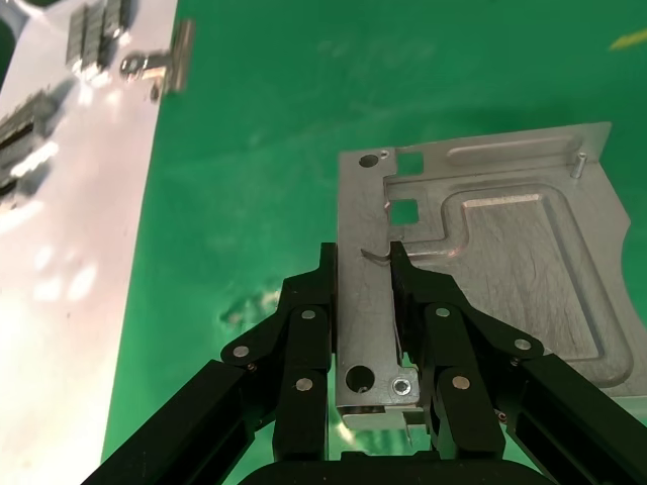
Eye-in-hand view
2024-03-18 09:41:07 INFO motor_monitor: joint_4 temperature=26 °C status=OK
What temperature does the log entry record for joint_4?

The recorded temperature is 26 °C.

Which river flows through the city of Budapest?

The Danube

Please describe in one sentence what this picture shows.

A black two-fingered gripper is closed around the edge of a grey stamped metal part above a green surface, with a shiny pale surface holding other metal pieces on the left.

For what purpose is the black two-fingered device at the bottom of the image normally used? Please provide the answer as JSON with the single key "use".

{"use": "grasping and holding objects"}

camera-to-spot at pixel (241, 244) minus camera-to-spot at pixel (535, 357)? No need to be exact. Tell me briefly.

Just about 16 centimetres.

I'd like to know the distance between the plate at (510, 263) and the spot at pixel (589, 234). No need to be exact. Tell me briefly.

That's roughly 3 centimetres.

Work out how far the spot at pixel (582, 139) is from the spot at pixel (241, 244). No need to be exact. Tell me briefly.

They're about 18 centimetres apart.

